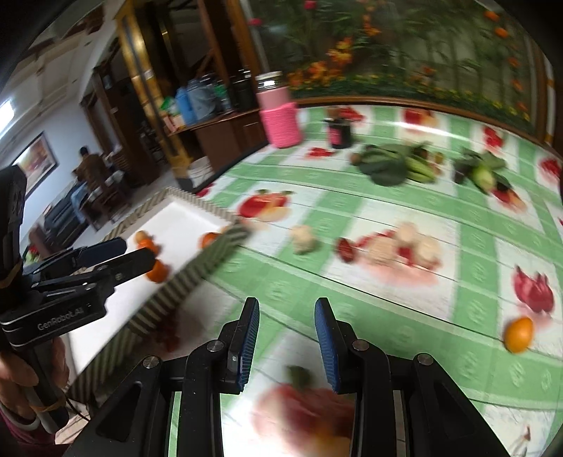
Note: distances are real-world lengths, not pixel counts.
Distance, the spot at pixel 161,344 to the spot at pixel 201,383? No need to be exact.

7 inches.

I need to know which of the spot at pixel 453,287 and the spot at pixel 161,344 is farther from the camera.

The spot at pixel 161,344.

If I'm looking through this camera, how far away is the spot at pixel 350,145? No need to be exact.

16 inches.

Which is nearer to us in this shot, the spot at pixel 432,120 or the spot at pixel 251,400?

The spot at pixel 251,400.

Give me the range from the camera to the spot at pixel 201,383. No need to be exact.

2 inches.

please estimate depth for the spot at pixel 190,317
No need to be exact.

8 inches.

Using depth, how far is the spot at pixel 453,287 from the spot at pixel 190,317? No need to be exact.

11 inches.

